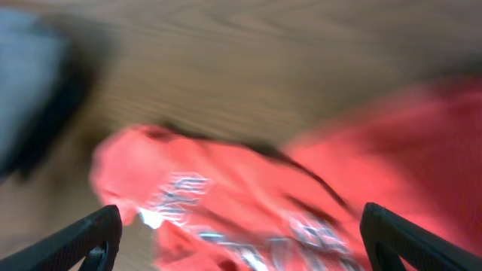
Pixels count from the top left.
What's the approach-axis offset to the red cloth near column 251, row 214 from the fingertips in inches?
Answer:
About 6.1in
Q: lateral offset of the red cloth near column 251, row 214 from the end effector's fingertips. [inches]
Answer:
0.6in right
